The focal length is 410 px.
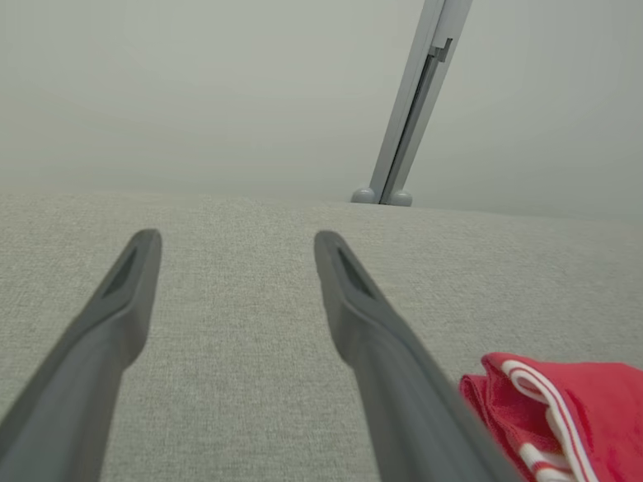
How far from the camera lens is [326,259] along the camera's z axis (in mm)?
96

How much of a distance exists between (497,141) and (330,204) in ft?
1.490

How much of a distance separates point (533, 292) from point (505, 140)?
484 mm

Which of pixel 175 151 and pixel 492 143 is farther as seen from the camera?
pixel 492 143

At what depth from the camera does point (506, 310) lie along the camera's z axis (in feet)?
1.052

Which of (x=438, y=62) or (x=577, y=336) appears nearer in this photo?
(x=577, y=336)

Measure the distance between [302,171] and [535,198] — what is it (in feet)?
1.492

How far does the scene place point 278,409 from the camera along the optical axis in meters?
0.214

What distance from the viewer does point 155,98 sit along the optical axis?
600 millimetres

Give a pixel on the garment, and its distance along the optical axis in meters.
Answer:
[631, 425], 0.217 meters

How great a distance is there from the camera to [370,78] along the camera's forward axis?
647 millimetres

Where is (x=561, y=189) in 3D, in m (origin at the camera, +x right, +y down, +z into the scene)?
(0.449, -0.100, 0.837)

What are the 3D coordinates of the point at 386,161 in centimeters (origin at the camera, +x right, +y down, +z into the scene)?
(11.3, -14.4, 74.3)

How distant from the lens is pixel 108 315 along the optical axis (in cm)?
7.2

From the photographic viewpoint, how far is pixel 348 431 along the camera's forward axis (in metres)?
0.214

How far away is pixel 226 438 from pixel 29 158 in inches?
26.28

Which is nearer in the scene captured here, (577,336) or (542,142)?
(577,336)

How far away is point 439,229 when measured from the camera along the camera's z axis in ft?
1.380
